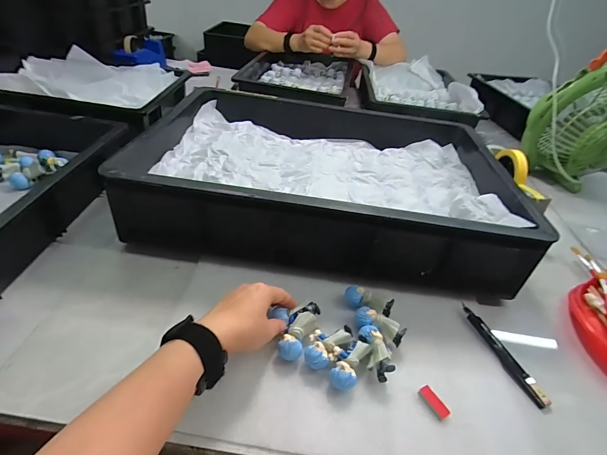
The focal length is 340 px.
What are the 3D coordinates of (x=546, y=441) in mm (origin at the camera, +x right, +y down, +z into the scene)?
(258, 227, 366)

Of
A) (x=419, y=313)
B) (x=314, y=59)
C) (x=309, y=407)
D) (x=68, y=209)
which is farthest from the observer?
(x=314, y=59)

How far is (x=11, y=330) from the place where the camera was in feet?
1.270

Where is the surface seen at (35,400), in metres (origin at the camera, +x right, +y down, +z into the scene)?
(-0.263, 0.170, 0.339)

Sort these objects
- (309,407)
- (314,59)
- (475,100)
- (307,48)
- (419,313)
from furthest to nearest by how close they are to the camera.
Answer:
1. (314,59)
2. (307,48)
3. (475,100)
4. (419,313)
5. (309,407)

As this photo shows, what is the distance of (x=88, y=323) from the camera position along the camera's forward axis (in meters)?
0.411

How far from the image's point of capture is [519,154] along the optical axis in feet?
2.037

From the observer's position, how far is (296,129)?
0.767 meters

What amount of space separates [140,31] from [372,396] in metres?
1.312

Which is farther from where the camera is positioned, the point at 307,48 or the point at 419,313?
the point at 307,48

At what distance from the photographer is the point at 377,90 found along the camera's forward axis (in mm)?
1068

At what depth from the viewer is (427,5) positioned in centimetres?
153.5

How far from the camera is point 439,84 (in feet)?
3.848

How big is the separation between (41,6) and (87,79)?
18.3cm

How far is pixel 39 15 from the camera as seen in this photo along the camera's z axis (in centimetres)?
86.3

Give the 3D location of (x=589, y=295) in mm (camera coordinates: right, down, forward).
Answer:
(426, 101, 513)

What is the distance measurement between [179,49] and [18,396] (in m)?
2.447

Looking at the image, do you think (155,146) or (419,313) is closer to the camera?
(419,313)

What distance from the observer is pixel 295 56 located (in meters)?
1.186

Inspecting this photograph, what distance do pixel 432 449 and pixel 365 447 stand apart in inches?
2.62

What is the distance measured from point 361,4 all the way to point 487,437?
1.394 metres

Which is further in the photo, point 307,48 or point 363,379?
point 307,48

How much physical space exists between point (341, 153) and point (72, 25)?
2.523ft
